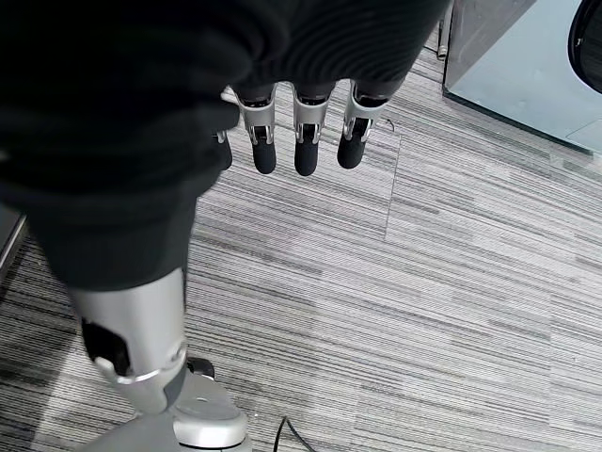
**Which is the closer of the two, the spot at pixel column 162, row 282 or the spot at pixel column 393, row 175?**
The spot at pixel column 162, row 282

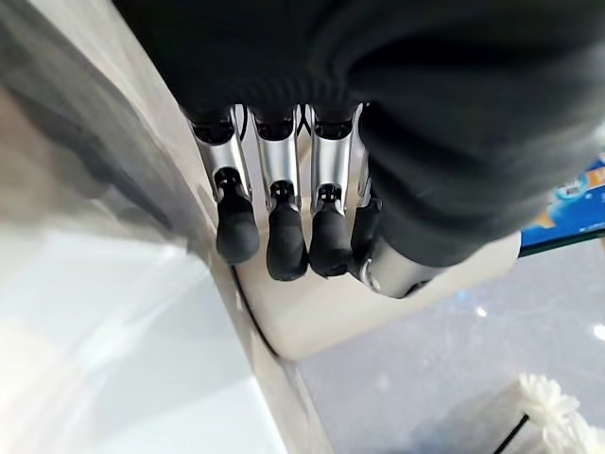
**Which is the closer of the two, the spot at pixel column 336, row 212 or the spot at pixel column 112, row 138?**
The spot at pixel column 112, row 138

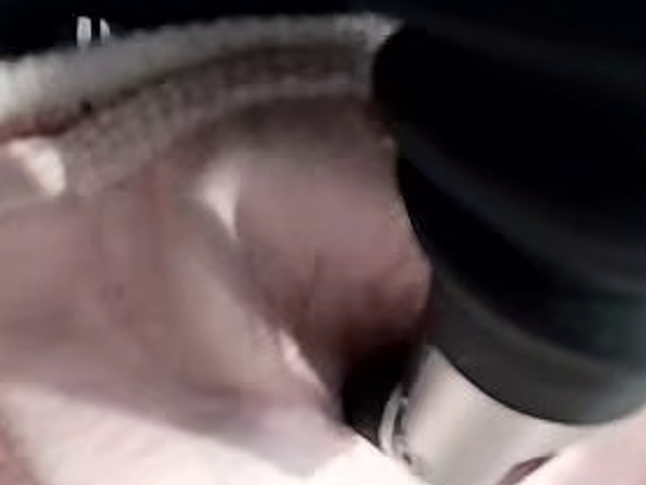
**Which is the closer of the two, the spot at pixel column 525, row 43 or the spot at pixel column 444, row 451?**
The spot at pixel column 525, row 43

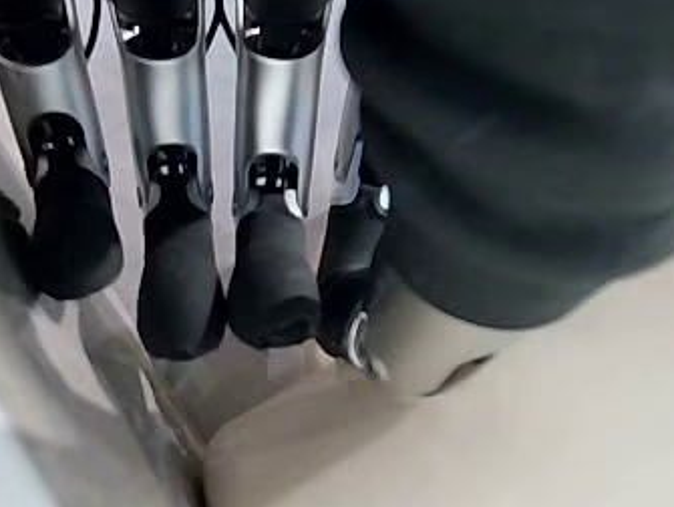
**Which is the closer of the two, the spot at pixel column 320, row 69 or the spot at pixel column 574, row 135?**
The spot at pixel column 574, row 135

